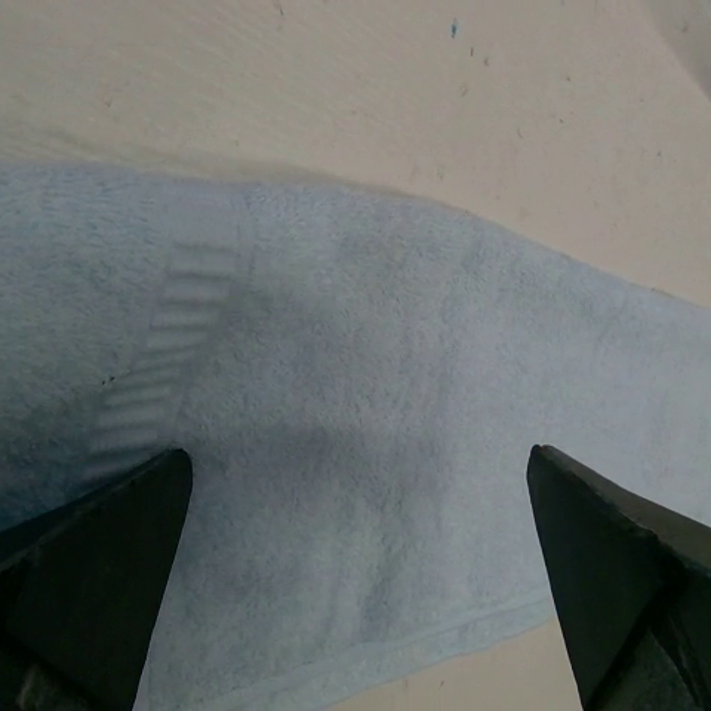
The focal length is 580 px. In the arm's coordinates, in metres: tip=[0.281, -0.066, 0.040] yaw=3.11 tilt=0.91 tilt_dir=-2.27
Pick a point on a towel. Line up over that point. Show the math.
Towel: pixel (357, 356)
Where the gripper would land: (293, 426)
Offset right in the picture ≈ 0.024 m
Offset up in the picture ≈ 0.019 m
Picture right, in the arm's axes = (cos(yaw), sin(yaw)) = (cos(3.11), sin(3.11)) = (-1.000, 0.032)
Picture up, in the arm's axes = (-sin(yaw), cos(yaw)) = (-0.032, -1.000)
Move = offset right · picture right + offset up · picture up = 0.024 · (-1.000, 0.032) + 0.019 · (-0.032, -1.000) = (-0.025, -0.018) m
New position = tip + move = (0.281, -0.066) + (-0.025, -0.018) = (0.256, -0.084) m
Length of the move = √((-0.025)² + (-0.018)²) = 0.031 m
Lined up before moving (within 0.02 m)? 0.031 ≥ 0.02, so no
